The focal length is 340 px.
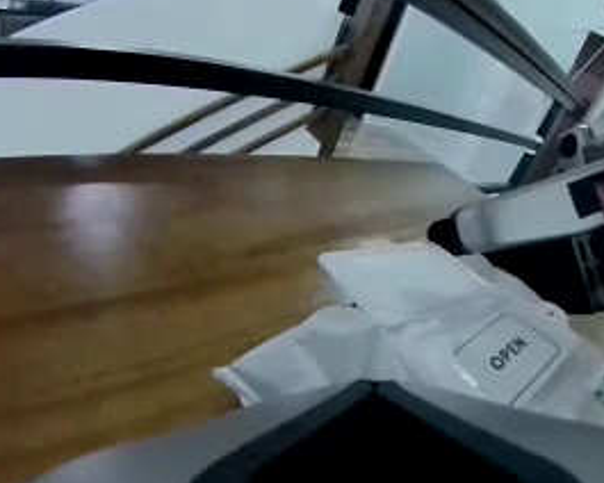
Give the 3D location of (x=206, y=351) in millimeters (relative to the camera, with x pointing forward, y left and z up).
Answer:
(150, 43, -49)

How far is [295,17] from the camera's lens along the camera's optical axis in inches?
70.85

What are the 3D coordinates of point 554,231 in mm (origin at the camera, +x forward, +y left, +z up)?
(143, -126, 4)

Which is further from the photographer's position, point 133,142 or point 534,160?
point 133,142

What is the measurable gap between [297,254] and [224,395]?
10.7cm

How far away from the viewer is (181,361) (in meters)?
0.142

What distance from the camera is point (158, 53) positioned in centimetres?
30.3

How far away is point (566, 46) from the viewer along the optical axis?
2.286 metres

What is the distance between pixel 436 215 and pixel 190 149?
1.845 meters

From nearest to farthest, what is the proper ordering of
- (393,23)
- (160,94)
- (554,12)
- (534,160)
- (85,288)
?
(85,288) < (534,160) < (160,94) < (554,12) < (393,23)

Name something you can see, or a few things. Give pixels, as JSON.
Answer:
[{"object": "lid", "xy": [507, 356]}, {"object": "wet wipes pack", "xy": [456, 317]}]

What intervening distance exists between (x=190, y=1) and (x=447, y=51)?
2838 millimetres

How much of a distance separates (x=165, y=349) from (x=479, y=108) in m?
3.766

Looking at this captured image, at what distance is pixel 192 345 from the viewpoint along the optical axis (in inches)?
5.91

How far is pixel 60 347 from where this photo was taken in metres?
0.130

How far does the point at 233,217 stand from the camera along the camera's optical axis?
0.774 ft

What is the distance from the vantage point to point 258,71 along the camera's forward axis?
1.194 ft

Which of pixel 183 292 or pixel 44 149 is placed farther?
pixel 44 149
